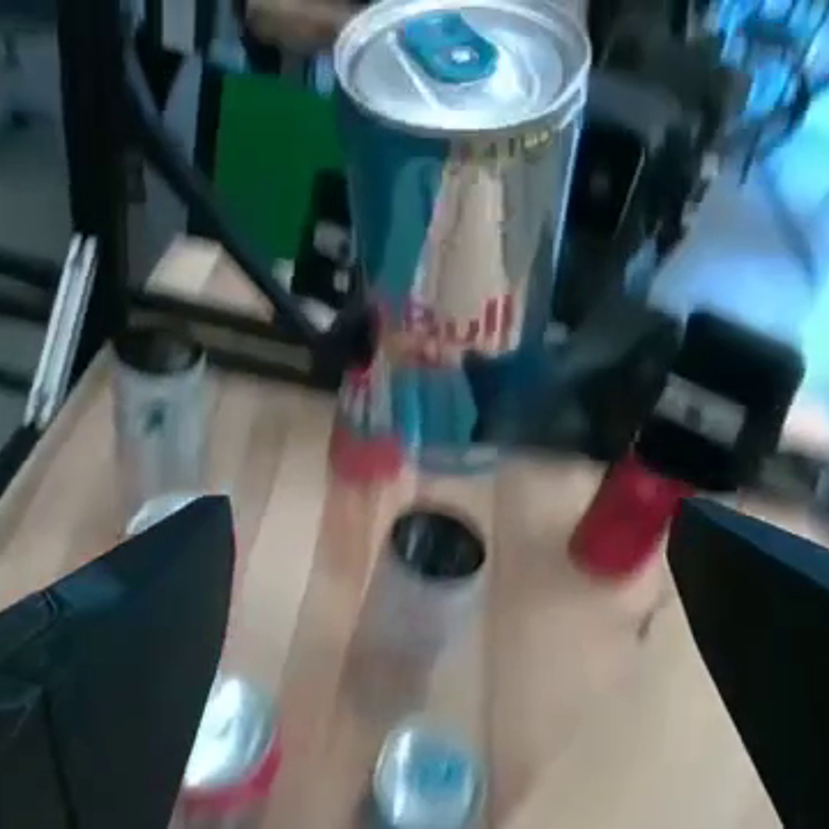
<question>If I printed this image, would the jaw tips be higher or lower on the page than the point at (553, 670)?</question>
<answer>Higher</answer>
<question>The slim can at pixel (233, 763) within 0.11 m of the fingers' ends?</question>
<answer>No</answer>
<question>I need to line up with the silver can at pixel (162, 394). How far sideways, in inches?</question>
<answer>Left by 6.2 in</answer>
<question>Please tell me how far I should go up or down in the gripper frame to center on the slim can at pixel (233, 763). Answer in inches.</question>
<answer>Down by 8.3 in</answer>
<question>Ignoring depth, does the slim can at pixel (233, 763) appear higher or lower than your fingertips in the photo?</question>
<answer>Lower</answer>
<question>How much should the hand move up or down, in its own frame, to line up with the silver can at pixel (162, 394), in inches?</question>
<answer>Down by 3.9 in</answer>
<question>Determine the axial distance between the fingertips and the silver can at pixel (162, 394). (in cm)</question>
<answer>Approx. 33.8 cm</answer>
